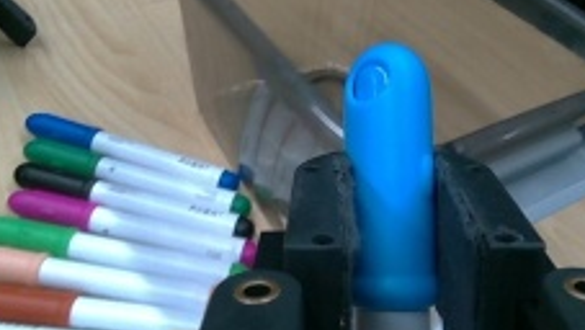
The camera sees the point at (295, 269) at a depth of 7 cm.
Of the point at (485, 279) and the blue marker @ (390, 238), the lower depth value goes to the point at (485, 279).
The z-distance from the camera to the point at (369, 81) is 11 cm.
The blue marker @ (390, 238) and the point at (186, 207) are 22 cm apart.
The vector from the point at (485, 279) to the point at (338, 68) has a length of 37 cm.
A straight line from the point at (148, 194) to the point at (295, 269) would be 25 cm long.
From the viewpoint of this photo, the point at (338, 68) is 43 cm away.
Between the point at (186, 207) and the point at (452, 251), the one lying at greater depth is the point at (186, 207).
